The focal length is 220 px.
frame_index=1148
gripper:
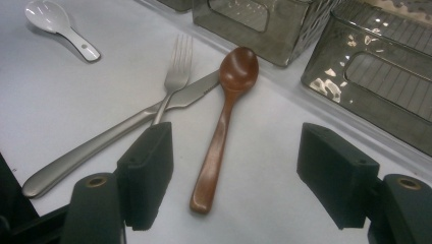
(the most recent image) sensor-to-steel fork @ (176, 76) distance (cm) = 23.8
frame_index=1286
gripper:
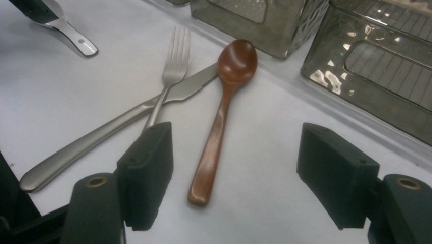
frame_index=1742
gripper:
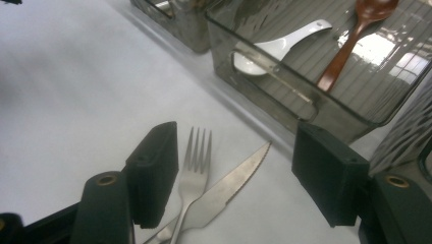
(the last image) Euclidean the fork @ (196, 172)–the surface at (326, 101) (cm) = 12.1
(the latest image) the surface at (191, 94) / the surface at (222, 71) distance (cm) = 4.1
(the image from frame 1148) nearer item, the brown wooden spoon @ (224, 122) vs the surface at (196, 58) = brown wooden spoon @ (224, 122)
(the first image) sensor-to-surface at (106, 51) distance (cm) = 26.4
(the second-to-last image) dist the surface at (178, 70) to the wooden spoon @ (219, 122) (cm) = 8.1
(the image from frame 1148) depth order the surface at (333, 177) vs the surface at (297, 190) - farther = surface at (297, 190)
